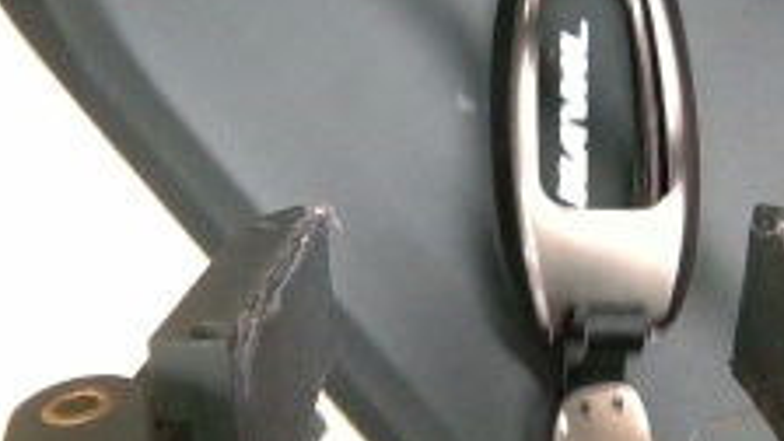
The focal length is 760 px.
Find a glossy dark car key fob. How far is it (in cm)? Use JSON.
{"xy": [593, 85], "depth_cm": 14.9}
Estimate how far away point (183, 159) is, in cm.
15.9
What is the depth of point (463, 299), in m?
0.161
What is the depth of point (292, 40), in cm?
16.2
